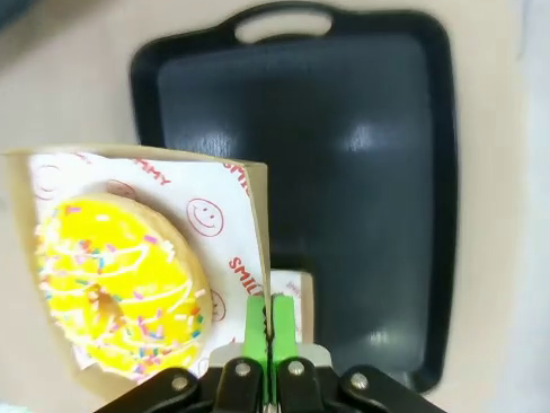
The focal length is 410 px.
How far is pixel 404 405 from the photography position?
0.088m

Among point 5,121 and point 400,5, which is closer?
point 400,5

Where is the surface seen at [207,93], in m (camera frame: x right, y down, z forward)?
(-0.062, -0.105, 0.365)

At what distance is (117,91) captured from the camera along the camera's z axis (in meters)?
0.377

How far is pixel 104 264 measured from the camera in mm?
148

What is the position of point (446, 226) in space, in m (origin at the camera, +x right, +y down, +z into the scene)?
(0.162, 0.018, 0.361)

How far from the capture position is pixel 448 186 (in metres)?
0.351

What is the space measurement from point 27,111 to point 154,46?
182 millimetres

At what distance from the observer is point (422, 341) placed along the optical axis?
41.0cm

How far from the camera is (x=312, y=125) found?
363 millimetres

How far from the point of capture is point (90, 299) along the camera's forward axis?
15.8 cm

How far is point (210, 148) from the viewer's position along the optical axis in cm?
37.8

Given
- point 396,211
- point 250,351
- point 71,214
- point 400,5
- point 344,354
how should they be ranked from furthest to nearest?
point 344,354, point 396,211, point 400,5, point 71,214, point 250,351

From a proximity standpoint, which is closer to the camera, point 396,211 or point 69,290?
point 69,290

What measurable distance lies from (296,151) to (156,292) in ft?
0.810

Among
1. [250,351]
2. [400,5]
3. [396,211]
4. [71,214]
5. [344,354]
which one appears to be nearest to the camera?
[250,351]

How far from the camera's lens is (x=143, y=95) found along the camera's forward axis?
0.356 metres

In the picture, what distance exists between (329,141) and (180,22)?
0.181 meters

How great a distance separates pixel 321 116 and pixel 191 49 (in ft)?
0.440

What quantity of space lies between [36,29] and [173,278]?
1.271 ft

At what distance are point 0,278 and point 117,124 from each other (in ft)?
0.946

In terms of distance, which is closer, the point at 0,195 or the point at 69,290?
the point at 69,290

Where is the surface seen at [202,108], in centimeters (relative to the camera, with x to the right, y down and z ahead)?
(-6.7, -9.1, 36.9)
